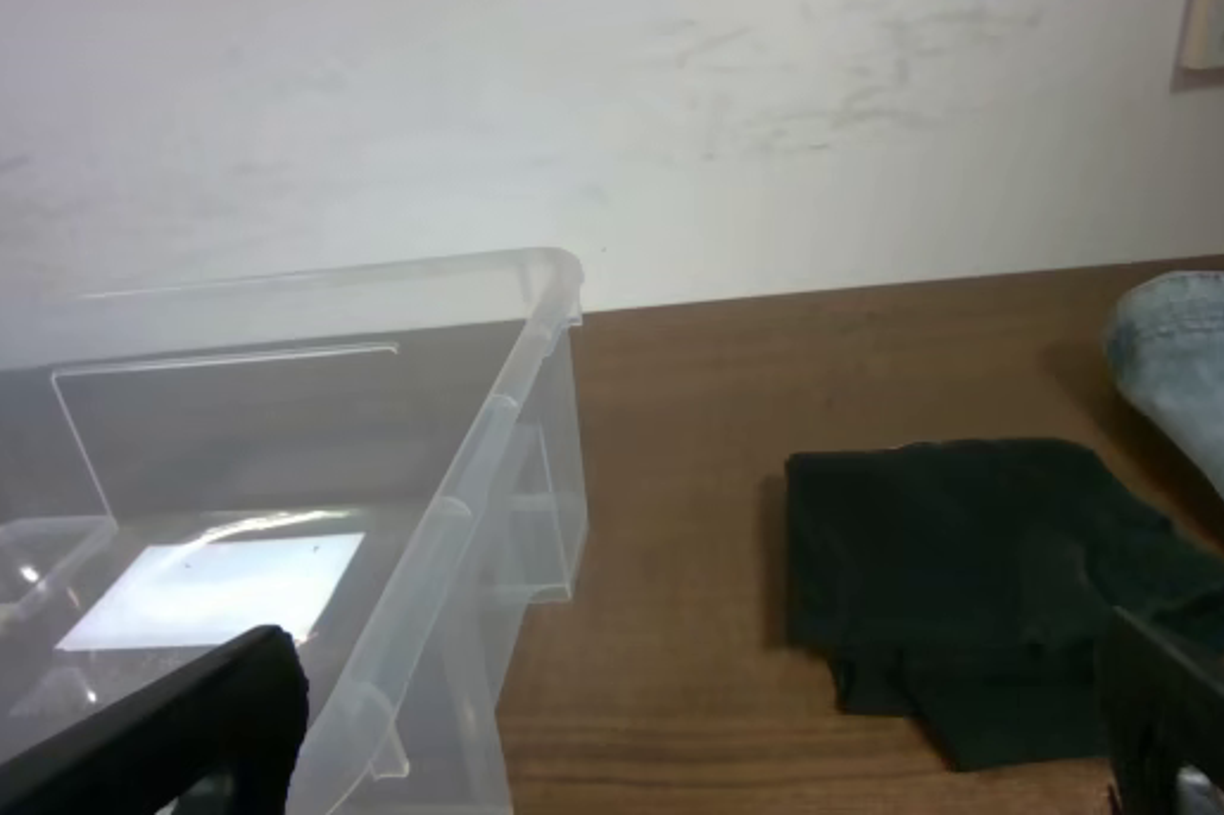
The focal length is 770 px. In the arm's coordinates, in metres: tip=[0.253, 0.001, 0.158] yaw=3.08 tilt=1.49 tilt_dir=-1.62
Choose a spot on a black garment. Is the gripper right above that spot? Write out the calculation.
Black garment: at (973, 545)
Going straight down, the gripper lands: below the picture
Gap right in the picture ≈ 0.103 m
Gap up in the picture ≈ 0.168 m
Picture right, in the arm's axes = (cos(yaw), sin(yaw)) = (cos(3.08), sin(3.08)) = (-0.998, 0.062)
Picture up, in the arm's axes = (-sin(yaw), cos(yaw)) = (-0.062, -0.998)
Move = gap right × picture right + gap up × picture up = 0.103 × (-0.998, 0.062) + 0.168 × (-0.062, -0.998) = (-0.113, -0.161) m
Target = tip + move = (0.253, 0.001) + (-0.113, -0.161) = (0.140, -0.160) m
Distance to move = √((-0.113)² + (-0.161)²) = 0.197 m
Lined up (within 0.02 m)? 0.197 ≥ 0.02, so no
